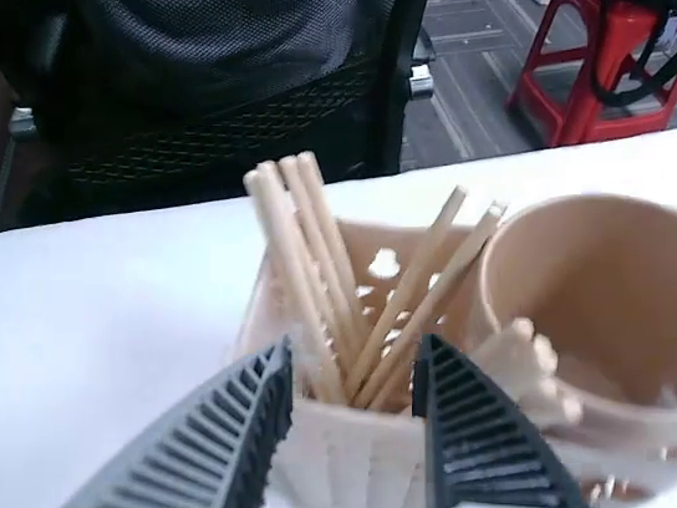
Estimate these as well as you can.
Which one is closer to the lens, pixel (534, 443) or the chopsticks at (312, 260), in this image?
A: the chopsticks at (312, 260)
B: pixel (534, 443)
B: pixel (534, 443)

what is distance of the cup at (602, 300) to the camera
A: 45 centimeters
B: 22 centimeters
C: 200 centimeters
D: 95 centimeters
B: 22 centimeters

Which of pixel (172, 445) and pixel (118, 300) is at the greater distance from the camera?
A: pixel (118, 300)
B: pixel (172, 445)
A: pixel (118, 300)

